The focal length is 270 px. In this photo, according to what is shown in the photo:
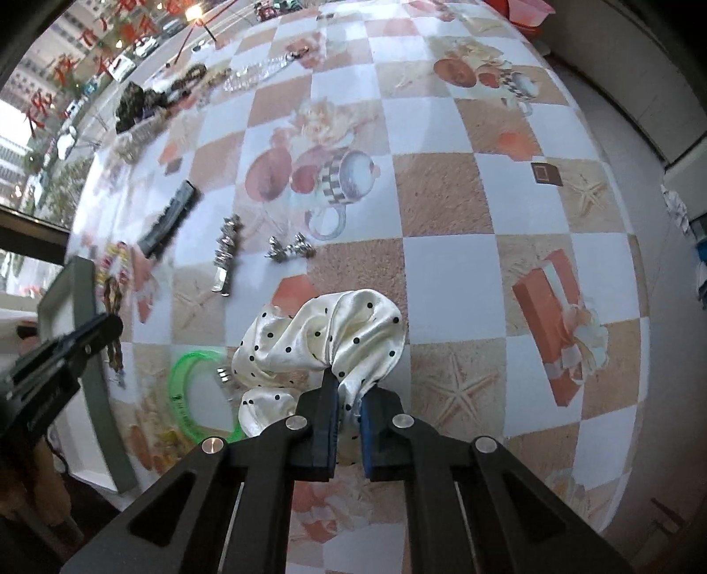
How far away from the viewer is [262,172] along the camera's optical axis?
0.197m

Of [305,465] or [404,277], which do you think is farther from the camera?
[404,277]

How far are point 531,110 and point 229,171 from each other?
0.916ft

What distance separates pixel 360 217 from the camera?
6.89 inches

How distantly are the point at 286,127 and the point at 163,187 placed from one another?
148mm

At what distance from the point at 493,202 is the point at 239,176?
0.657 ft

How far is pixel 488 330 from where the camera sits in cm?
15.0

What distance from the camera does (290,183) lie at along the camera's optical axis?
0.623 ft

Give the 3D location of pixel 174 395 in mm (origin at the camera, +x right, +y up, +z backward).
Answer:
(-145, -79, -185)

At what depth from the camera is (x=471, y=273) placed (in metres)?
0.157

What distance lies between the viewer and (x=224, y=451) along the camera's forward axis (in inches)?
2.46

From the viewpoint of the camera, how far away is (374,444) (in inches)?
2.78

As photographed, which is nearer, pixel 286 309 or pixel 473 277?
pixel 473 277

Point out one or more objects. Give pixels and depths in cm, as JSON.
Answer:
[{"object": "table", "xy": [441, 282], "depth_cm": 16.0}, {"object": "dotted white scrunchie", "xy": [326, 339], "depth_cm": 10.8}]

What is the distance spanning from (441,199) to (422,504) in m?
0.171

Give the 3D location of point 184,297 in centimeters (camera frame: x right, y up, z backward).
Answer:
(-13.6, 0.4, -19.8)

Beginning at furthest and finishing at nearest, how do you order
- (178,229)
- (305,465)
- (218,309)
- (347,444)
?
(178,229) > (218,309) > (347,444) > (305,465)

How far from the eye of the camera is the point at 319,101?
197mm
